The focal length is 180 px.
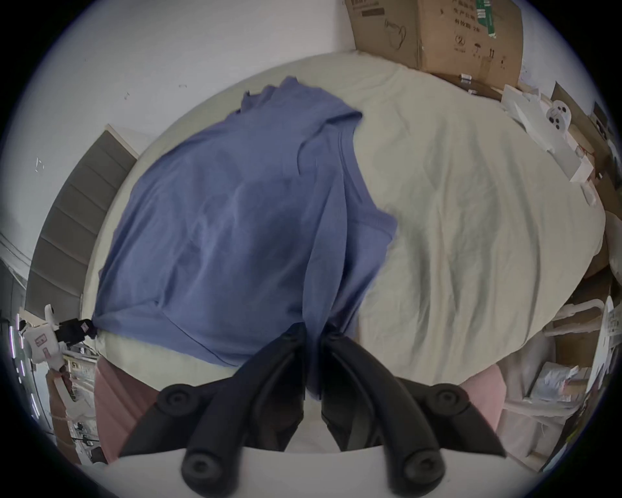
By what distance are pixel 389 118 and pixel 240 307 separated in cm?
29.6

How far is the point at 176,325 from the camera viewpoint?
15.7 cm

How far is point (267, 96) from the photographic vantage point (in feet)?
1.041

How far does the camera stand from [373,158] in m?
0.176

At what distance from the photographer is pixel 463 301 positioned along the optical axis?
103 mm

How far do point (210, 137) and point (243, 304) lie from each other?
1.162 ft

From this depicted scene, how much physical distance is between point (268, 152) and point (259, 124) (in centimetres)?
10.3

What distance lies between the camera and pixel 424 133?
0.177 meters

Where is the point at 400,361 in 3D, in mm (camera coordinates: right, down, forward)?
(61, 77, 102)

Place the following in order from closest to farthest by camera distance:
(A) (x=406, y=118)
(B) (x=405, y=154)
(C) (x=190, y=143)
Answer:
(B) (x=405, y=154), (A) (x=406, y=118), (C) (x=190, y=143)

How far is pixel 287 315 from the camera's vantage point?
131 mm

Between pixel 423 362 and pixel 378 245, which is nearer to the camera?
pixel 423 362

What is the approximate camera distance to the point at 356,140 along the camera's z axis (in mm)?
194

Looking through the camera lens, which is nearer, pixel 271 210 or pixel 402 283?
pixel 402 283

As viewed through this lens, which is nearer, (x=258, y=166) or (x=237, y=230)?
(x=237, y=230)

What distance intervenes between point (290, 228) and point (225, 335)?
11.4 centimetres

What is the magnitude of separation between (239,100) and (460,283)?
2.100 feet

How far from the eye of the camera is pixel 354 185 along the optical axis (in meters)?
0.165

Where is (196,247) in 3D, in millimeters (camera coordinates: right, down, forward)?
(-135, -2, 191)

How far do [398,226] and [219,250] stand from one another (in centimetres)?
17.4

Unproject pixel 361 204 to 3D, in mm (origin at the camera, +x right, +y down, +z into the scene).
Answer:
(45, -40, 156)

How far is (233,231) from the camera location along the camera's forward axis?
0.590ft

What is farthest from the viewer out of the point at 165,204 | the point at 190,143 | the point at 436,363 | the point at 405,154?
the point at 190,143
